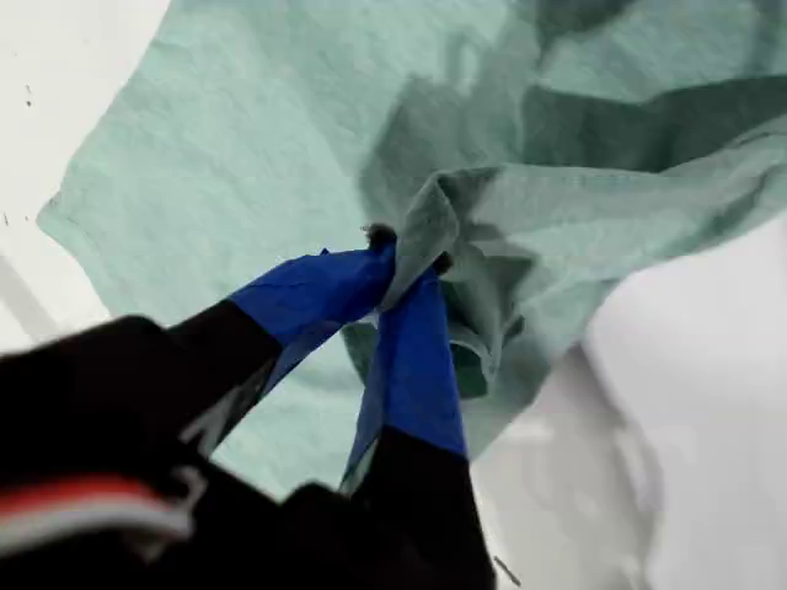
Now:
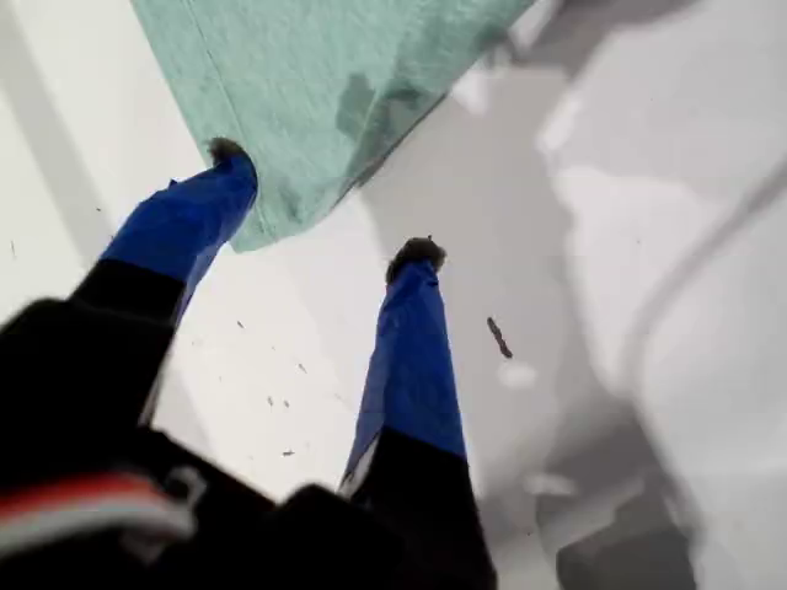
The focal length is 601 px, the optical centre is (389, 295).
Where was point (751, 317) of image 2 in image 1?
[640, 493]
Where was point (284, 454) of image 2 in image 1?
out of view
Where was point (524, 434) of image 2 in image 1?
out of view
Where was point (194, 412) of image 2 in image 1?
out of view
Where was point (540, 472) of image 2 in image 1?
out of view
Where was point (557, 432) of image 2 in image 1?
out of view
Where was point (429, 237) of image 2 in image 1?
hidden
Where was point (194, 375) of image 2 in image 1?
out of view
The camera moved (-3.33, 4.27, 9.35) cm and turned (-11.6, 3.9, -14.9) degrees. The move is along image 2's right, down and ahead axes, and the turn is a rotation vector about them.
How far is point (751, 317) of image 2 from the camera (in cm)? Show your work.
Same point in image 1: (640, 493)
Lens distortion: small
Without the rotation = (640, 493) rotated by (11.6, -3.9, 14.9) degrees = (543, 411)
Parallax in x = 543 − 751 = -208 px
Pixels from centre = 543 − 389 = 154 px
Depth = (focal length × move right − pixels from centre × move ahead) ÷ parallax = (601 × (-3.33) − 154 × 9.35) ÷ (-208) = (-2001.33 − 1439.9) ÷ (-208) = -3441.23 ÷ (-208) = 16.5 cm
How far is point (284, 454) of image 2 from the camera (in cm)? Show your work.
Same point in image 1: out of view, so can't triangulate
Depth ≈ 27.6 cm
